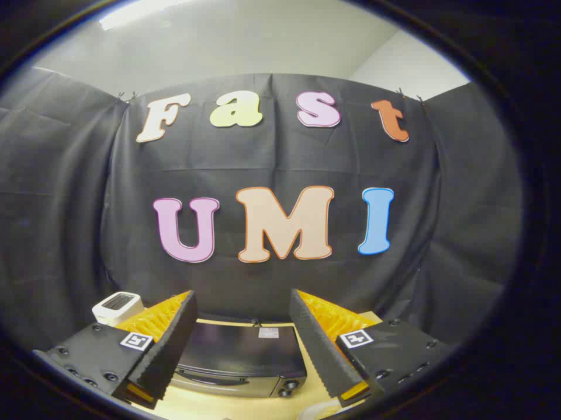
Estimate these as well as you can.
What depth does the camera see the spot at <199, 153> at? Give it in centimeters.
Around 71.4 centimeters.
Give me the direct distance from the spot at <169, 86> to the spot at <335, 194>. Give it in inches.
I get 44.9 inches.
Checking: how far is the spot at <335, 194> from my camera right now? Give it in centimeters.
Somewhere near 70.9 centimeters.
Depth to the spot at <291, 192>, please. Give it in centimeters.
Close to 70.2 centimeters.
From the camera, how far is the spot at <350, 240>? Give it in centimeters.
Looks like 71.7 centimeters.
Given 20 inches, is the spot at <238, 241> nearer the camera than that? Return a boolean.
false
